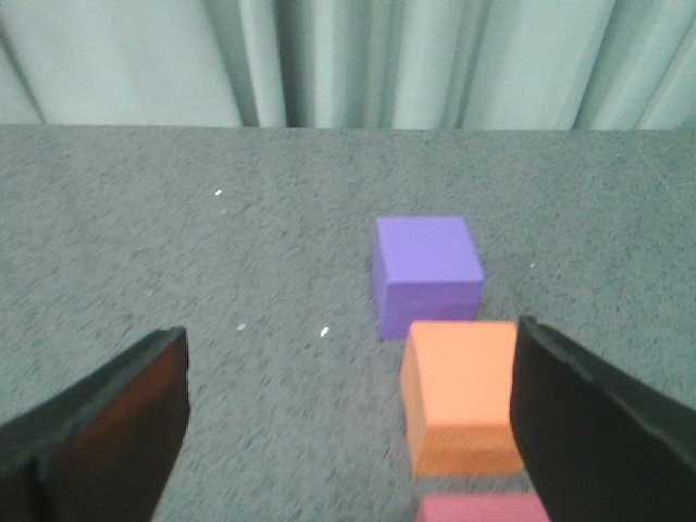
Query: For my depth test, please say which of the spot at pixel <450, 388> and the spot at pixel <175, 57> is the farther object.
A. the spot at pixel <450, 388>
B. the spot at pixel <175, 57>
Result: B
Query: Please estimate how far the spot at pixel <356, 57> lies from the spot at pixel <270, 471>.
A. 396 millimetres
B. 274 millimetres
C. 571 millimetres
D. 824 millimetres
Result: A
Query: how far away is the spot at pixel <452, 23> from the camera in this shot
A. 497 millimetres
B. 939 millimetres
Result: A
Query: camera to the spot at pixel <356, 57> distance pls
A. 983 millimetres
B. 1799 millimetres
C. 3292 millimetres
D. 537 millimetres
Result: D
